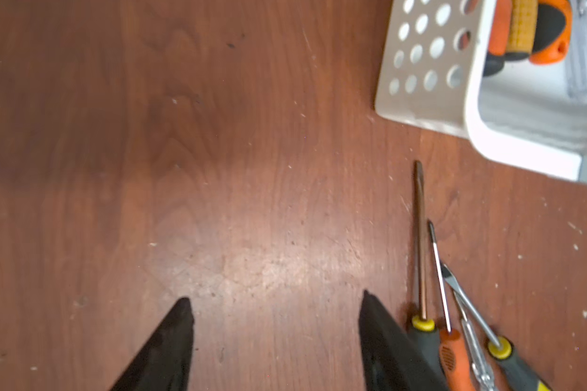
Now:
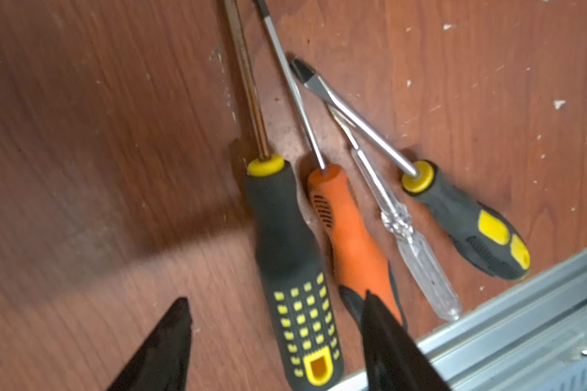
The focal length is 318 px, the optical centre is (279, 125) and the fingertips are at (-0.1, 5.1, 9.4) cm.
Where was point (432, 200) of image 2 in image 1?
[509, 366]
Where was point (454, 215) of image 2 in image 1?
[522, 380]
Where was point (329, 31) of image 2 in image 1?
[459, 251]
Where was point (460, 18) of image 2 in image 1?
[527, 253]
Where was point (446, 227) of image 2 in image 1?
[514, 387]
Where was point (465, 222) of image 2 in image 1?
[529, 387]
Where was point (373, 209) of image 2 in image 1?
[471, 363]
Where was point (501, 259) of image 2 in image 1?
out of view
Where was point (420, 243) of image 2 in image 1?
out of view
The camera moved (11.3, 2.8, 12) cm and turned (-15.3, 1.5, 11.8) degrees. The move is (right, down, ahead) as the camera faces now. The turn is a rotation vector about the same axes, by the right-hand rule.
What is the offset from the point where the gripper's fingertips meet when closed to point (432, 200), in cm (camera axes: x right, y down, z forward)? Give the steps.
In image 1: (509, 366)
Lens distortion: small
Corrected for the turn = (509, 366) rotated by (15.3, -1.5, -11.8) degrees = (499, 209)
Shift in x = 499 - 432 = 67 px
Pixels from centre = 499 - 279 = 220 px
Depth = (focal length · move right - pixels from centre · move ahead) / shift = (318 · 11.3 - 220 · 12) / 67 = (3593.4 - 2640) / 67 = 953.4 / 67 = 14.2 cm
Right of the camera ≈ 6.8 cm
Down from the camera ≈ 3.1 cm
Offset = (right, down, depth) - fingertips = (6.8, 3.1, 14.2) - (-0.1, 5.1, 9.4) = (6.9, -2.0, 4.8) cm
Between the fingers? no
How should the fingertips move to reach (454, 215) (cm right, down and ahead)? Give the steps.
In image 1: (522, 380)
Lens distortion: small
Corrected for the turn = (522, 380) rotated by (15.3, -1.5, -11.8) degrees = (510, 217)
Shift in x = 510 - 454 = 56 px
Pixels from centre = 510 - 279 = 231 px
Depth = (focal length · move right - pixels from centre · move ahead) / shift = (318 · 11.3 - 231 · 12) / 56 = (3593.4 - 2772) / 56 = 821.4 / 56 = 14.7 cm
Right of the camera ≈ 8.1 cm
Down from the camera ≈ 3.9 cm
Offset = (right, down, depth) - fingertips = (8.1, 3.9, 14.7) - (-0.1, 5.1, 9.4) = (8.2, -1.2, 5.3) cm
Between the fingers? no
